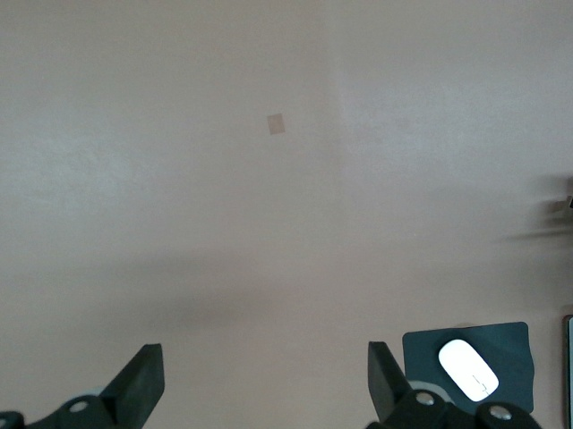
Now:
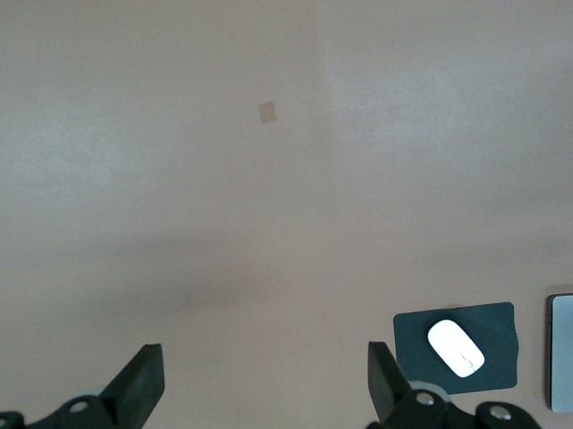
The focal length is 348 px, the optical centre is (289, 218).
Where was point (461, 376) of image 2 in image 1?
[474, 400]
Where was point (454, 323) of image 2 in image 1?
[466, 343]
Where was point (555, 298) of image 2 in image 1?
[571, 319]
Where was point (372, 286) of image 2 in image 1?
[380, 303]
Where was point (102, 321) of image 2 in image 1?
[100, 335]
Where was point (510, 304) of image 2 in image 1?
[524, 324]
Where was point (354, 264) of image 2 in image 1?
[363, 279]
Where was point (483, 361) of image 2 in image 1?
[497, 384]
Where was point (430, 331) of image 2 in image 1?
[441, 351]
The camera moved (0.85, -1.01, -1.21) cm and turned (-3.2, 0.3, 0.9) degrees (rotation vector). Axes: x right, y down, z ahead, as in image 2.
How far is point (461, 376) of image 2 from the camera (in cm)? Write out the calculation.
Same point in image 1: (474, 400)
Lens distortion: small
Corrected for the turn = (474, 400) rotated by (3.2, -0.3, -0.9) degrees = (469, 373)
Parallax in x = 469 - 461 = 8 px, too small to triangulate
Depth by eye ≈ 58.8 cm
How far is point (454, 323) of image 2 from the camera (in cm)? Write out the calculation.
Same point in image 1: (466, 343)
Lens distortion: small
Corrected for the turn = (466, 343) rotated by (3.2, -0.3, -0.9) degrees = (462, 318)
Parallax in x = 462 - 454 = 8 px, too small to triangulate
Depth by eye ≈ 57.3 cm
